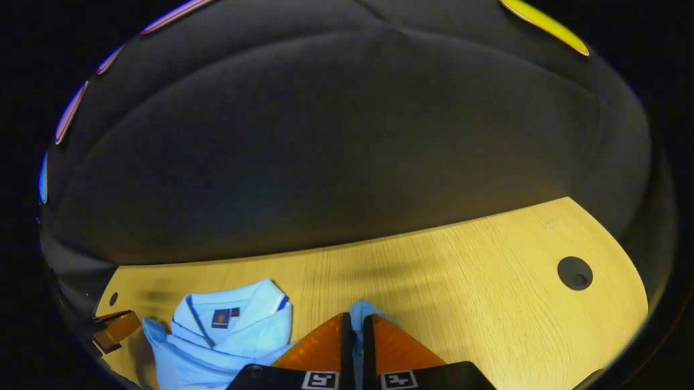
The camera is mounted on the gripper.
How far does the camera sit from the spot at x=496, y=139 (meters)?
0.161 m
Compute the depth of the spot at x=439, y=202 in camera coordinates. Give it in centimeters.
20.9 cm
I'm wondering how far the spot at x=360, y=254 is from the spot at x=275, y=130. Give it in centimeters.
16.6 cm
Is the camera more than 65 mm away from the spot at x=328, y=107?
Yes
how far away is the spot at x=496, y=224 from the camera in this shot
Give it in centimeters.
21.5 cm
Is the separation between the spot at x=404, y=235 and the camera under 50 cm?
Yes
